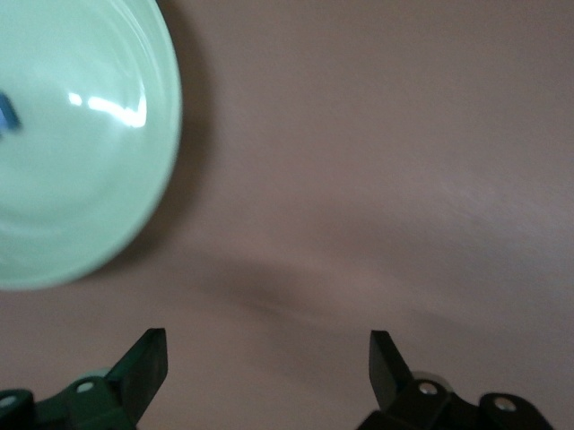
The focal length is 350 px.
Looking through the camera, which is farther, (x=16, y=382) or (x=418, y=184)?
(x=16, y=382)

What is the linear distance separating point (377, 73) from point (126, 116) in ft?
0.466

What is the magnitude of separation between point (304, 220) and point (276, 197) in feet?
0.069

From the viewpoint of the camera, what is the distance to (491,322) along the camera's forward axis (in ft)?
0.669

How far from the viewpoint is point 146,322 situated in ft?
0.706

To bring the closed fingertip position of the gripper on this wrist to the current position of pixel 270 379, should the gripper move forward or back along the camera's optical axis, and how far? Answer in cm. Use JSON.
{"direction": "forward", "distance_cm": 5.1}

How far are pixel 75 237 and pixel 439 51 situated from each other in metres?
0.228

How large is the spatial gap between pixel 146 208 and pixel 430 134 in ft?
0.521

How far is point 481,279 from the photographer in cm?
20.1

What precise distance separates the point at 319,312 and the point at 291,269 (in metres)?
0.031

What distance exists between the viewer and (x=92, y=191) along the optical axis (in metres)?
0.202

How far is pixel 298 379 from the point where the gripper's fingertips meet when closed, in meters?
0.064

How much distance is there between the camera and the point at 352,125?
195 mm

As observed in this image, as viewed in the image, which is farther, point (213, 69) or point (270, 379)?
point (270, 379)

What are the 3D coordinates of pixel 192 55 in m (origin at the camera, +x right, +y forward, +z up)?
(-0.055, 0.194, 0.092)

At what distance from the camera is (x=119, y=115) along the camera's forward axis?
0.196 m

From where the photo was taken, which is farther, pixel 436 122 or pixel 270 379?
pixel 270 379

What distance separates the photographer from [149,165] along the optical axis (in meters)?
0.188

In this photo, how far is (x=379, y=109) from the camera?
0.634 feet

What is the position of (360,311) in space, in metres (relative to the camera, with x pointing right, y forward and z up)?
(0.042, 0.207, -0.055)

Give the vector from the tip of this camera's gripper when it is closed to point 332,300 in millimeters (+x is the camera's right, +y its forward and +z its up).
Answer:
(36, 43, 13)

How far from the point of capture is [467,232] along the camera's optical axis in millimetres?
199

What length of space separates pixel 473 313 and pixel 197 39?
224 mm

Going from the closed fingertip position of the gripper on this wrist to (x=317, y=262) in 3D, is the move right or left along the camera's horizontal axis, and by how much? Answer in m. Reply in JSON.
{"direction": "right", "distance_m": 0.026}

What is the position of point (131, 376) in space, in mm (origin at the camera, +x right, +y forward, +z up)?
(-54, 118, -54)
